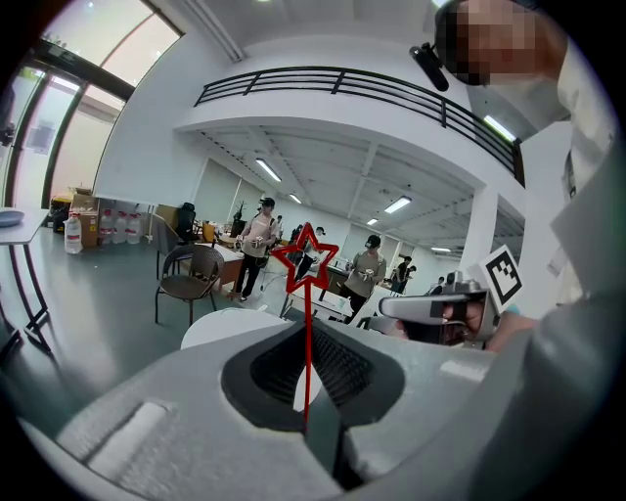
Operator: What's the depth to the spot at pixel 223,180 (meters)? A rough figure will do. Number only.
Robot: 4.2
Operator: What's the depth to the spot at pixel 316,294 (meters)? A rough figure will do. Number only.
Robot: 1.6
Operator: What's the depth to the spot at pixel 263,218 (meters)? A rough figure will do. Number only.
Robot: 2.3
